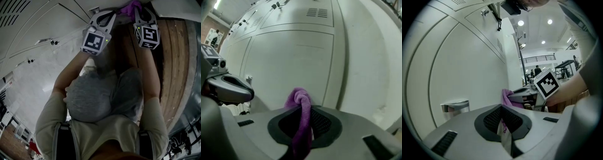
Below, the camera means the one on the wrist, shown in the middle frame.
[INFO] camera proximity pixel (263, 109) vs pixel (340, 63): pixel (340, 63)
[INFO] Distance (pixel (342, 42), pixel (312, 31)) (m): 0.078
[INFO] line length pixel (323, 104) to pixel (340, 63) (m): 0.095
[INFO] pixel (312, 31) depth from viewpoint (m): 0.112
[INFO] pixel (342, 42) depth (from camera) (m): 0.099
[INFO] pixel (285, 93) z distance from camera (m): 0.124
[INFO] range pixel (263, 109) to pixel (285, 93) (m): 0.090
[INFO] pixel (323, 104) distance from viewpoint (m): 0.110
